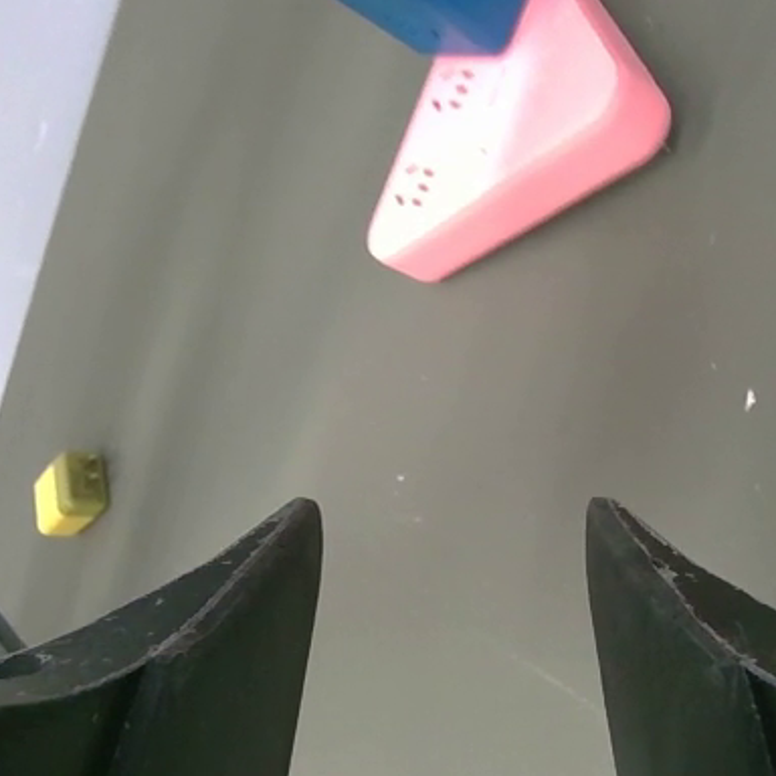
**What's the grasp width for the yellow charger block? Reply in plain English.**
Probably around 49mm.

**What's the distance between the blue cube near x=439, y=1 and the yellow charger block near x=71, y=492? Reply in plain English.**
Roughly 377mm in a straight line.

**From the camera's point of view, which is nearer: the yellow charger block or the blue cube? Reply in plain English.**
It's the blue cube.

